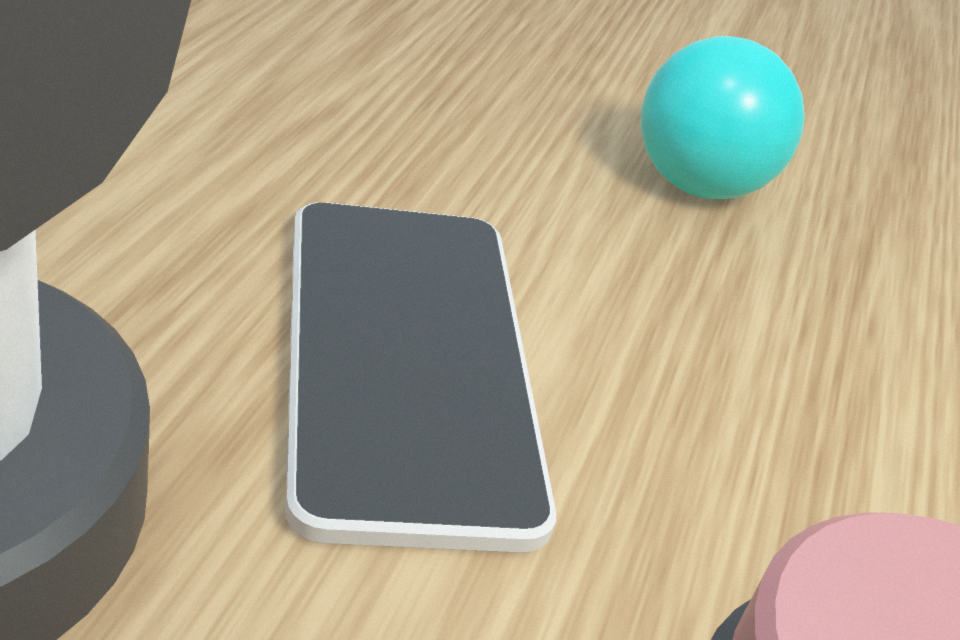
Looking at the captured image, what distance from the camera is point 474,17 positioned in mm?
557

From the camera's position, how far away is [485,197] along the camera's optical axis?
436 mm

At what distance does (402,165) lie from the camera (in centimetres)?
44.3

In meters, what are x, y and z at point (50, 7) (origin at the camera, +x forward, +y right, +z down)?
(0.181, -0.065, -0.047)

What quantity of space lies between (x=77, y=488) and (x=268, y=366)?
0.323 ft

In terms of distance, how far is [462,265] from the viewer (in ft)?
1.266

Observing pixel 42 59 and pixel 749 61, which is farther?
pixel 749 61

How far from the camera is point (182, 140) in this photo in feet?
1.402

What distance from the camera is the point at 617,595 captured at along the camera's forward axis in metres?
0.302

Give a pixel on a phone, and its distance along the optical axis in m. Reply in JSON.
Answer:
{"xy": [409, 386], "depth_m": 0.335}

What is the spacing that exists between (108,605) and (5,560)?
41mm

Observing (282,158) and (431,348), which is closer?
(431,348)

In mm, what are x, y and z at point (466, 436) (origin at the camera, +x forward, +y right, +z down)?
(324, -4, 31)

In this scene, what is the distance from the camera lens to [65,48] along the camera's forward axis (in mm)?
187

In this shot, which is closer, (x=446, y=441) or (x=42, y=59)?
(x=42, y=59)

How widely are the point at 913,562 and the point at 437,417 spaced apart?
0.585 ft

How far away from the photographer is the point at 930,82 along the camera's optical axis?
0.600 meters

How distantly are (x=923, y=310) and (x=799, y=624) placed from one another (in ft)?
1.012
